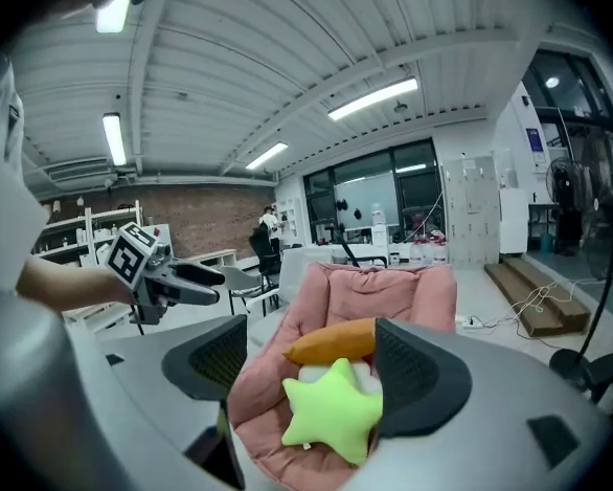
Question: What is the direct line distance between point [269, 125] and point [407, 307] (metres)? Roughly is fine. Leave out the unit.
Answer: 2.7

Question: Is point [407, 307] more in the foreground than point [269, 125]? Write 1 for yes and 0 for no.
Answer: 1

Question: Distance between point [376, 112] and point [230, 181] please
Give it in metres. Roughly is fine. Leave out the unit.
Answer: 3.2

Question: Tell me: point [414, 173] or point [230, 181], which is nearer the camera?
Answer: point [414, 173]

